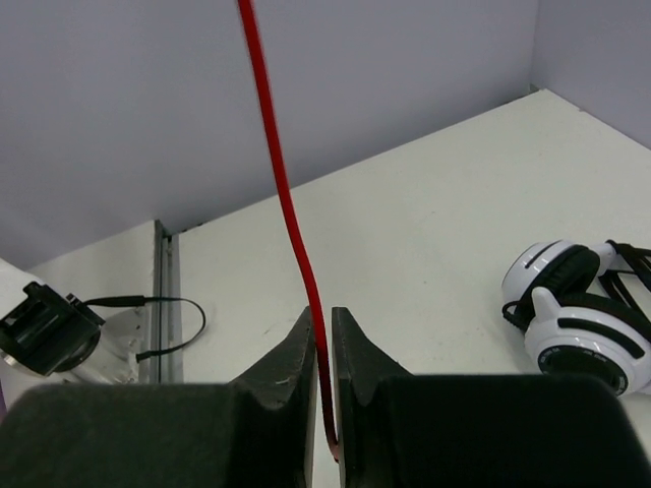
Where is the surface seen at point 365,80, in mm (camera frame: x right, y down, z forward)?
(57, -269, 645)

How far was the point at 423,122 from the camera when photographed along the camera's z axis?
725 millimetres

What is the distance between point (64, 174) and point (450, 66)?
644mm

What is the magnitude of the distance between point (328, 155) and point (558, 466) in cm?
70.8

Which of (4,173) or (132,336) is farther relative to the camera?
(4,173)

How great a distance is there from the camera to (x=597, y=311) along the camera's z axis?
0.32 m

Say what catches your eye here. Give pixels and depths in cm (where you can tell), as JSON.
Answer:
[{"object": "metal rail", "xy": [160, 290], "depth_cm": 60.4}, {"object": "red cable", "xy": [280, 173]}]

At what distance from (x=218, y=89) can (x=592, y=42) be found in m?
0.55

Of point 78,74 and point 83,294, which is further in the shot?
point 83,294

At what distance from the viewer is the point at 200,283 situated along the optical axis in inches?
23.36

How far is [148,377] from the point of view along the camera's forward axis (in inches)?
19.44

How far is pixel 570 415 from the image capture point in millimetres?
32

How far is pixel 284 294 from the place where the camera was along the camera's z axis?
54.0 cm

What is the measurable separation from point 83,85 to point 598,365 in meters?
0.67

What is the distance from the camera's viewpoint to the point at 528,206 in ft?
1.75

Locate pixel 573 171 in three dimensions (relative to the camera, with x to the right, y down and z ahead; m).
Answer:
(0.341, -0.106, 0.557)

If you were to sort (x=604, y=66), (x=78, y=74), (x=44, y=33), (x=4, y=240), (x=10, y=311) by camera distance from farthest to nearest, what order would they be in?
1. (x=4, y=240)
2. (x=604, y=66)
3. (x=78, y=74)
4. (x=44, y=33)
5. (x=10, y=311)

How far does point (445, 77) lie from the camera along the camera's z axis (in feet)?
2.23
